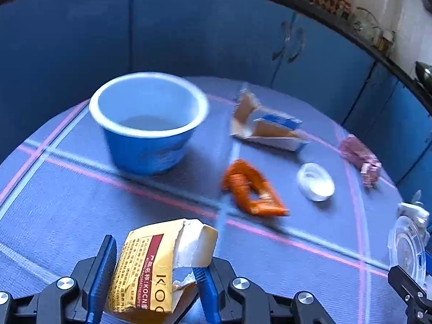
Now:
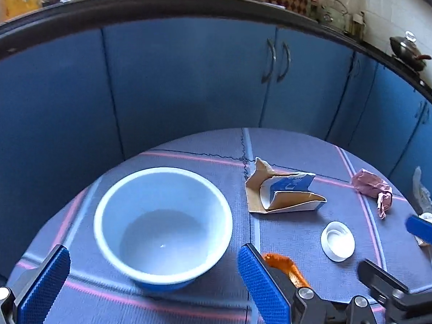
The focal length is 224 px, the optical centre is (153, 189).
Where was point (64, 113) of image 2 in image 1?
[86, 44]
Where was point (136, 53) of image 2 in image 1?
[157, 5]
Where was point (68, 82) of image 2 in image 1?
[94, 19]
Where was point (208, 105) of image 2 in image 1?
[217, 65]
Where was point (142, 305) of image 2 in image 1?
[118, 184]
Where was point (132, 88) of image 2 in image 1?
[149, 34]
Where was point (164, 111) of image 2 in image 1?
[175, 61]
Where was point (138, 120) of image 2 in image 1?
[150, 63]
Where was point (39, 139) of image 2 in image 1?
[59, 63]
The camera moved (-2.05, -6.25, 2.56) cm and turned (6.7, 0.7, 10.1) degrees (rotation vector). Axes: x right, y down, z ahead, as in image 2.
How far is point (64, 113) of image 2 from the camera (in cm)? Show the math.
In image 1: (86, 44)
Lens distortion: too large to triangulate
Estimated depth ≈ 27.4 cm
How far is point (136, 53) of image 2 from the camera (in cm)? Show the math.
In image 1: (157, 5)
Lens distortion: too large to triangulate
Estimated depth ≈ 26.3 cm
